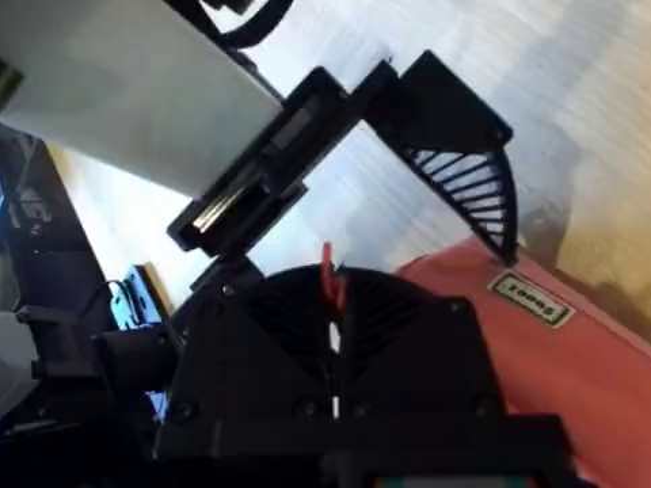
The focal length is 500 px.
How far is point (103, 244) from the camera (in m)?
0.59
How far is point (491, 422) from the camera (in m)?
0.10
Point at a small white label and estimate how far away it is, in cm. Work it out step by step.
Position in the image: (524, 293)
Edges: (497, 277), (567, 320)
Span in the image = sqrt((567 - 497)^2 + (320 - 277)^2) = 82 px
Physical span: about 3.7 cm
Distance from the camera = focal length * physical span / span in the image = 500 * 3.7 / 82 = 22.6 cm
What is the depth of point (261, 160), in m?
0.21
